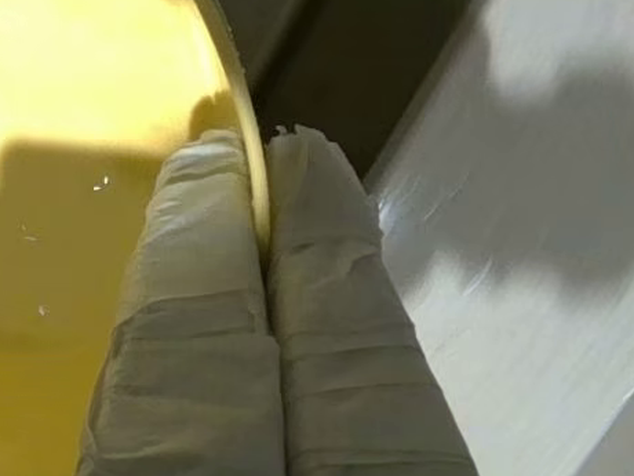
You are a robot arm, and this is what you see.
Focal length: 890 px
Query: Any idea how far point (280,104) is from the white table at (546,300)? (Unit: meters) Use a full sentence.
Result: The distance of point (280,104) from the white table at (546,300) is about 0.213 meters.
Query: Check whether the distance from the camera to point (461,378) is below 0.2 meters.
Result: no
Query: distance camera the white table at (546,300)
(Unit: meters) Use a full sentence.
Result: The white table at (546,300) appears at a camera distance of 0.411 meters.
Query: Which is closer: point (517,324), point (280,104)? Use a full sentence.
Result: Point (517,324) and point (280,104) differ in depth, and the closer of them is point (517,324).
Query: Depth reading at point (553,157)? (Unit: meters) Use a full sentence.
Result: Point (553,157) lies at roughly 0.397 meters from the camera.
